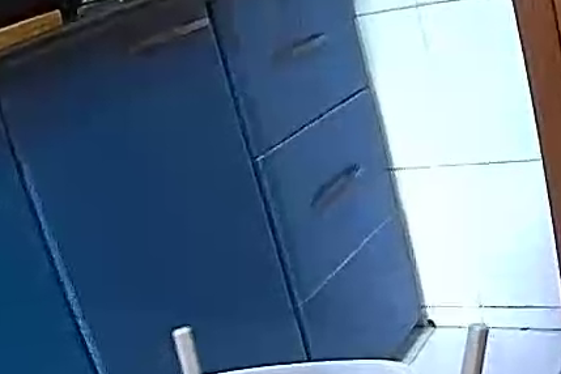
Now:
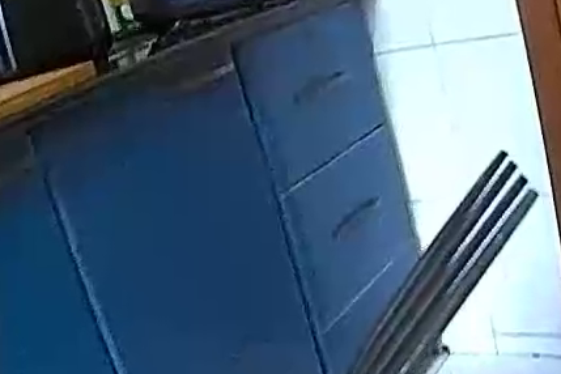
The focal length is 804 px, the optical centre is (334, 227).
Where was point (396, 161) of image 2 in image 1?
[379, 126]
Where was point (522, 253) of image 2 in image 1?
[509, 222]
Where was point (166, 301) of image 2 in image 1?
[136, 267]
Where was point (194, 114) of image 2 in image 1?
[166, 70]
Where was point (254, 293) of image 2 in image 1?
[230, 261]
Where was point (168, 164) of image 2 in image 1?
[138, 121]
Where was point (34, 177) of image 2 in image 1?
out of view
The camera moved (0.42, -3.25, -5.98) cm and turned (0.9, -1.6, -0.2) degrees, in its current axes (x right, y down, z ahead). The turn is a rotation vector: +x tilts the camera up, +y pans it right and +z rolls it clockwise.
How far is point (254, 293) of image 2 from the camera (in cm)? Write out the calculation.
Match in image 1: (230, 261)
Lens distortion: small
Without the rotation = (230, 261) rotated by (-0.9, 1.6, 0.2) degrees = (253, 273)
Shift in y = 273 - 293 = -20 px
Pixels from centre = 273 - 227 = 46 px
Depth = (focal length * move down - pixels from centre * move ahead) / shift = (804 * (-3.25) - 46 * (-5.98)) / (-20) = (-2613 - (-275.08)) / (-20) = -2337.92 / (-20) = 116.9 cm
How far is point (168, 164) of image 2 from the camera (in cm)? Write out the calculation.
Match in image 1: (138, 121)
Lens distortion: too large to triangulate
Depth by eye ≈ 100.2 cm
